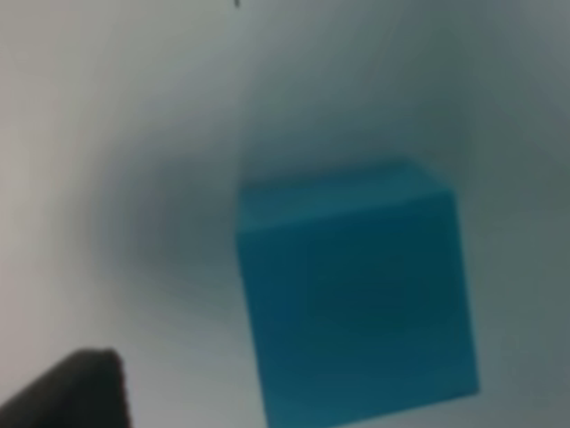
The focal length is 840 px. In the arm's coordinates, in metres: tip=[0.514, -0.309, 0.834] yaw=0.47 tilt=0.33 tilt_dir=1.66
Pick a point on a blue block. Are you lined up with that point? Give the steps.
Blue block: pixel (356, 292)
Going straight down, the gripper lands at: (389, 312)
Offset right in the image ≈ -0.007 m
Offset up in the image ≈ 0.005 m
Image right, in the arm's axes = (cos(yaw), sin(yaw)) = (cos(0.47), sin(0.47)) = (0.892, 0.453)
Image up, in the arm's axes = (-sin(yaw), cos(yaw)) = (-0.453, 0.892)
Move = offset right × image right + offset up × image up = -0.007 × (0.892, 0.453) + 0.005 × (-0.453, 0.892) = (-0.009, 0.001) m
New position = tip + move = (0.514, -0.309) + (-0.009, 0.001) = (0.505, -0.308) m
Length of the move = √((-0.009)² + 0.001²) = 0.009 m
Lined up (within 0.02 m)? 0.009 < 0.02, so yes
